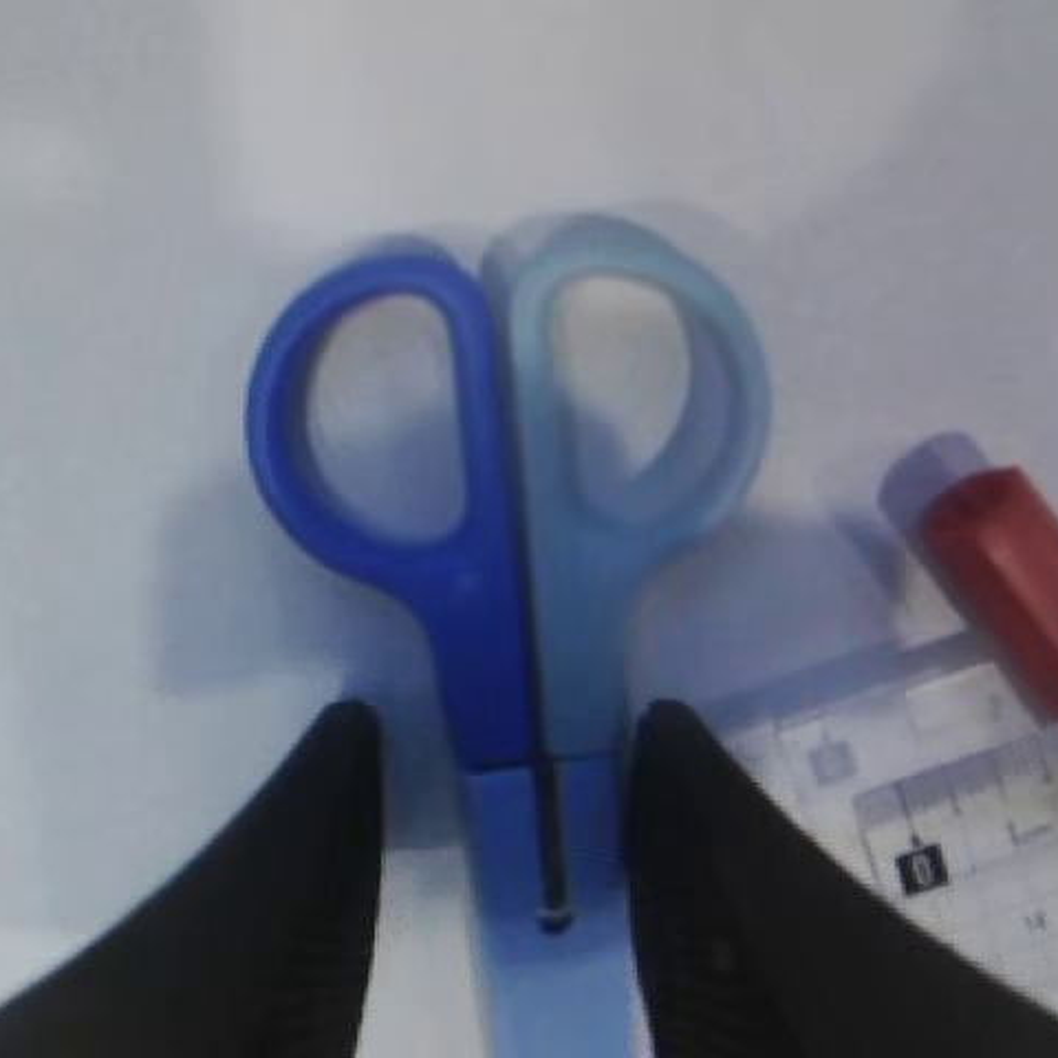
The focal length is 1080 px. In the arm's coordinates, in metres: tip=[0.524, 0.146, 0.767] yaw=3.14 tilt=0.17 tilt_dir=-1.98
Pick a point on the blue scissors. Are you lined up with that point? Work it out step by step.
Blue scissors: at (519, 596)
Going straight down, the gripper lands at: (503, 778)
Error right in the picture ~ 0.001 m
Error up in the picture ~ 0.022 m
Picture right, in the arm's axes = (cos(yaw), sin(yaw)) = (cos(3.14), sin(3.14)) = (-1.000, 0.002)
Picture up, in the arm's axes = (-sin(yaw), cos(yaw)) = (-0.002, -1.000)
Move = error right * picture right + error up * picture up = 0.001 * (-1.000, 0.002) + 0.022 * (-0.002, -1.000) = (-0.001, -0.022) m
New position = tip + move = (0.524, 0.146) + (-0.001, -0.022) = (0.523, 0.124) m
Length of the move = sqrt((-0.001)**2 + (-0.022)**2) = 0.022 m
Lined up (within 0.02 m)? 0.022 >= 0.02, so no
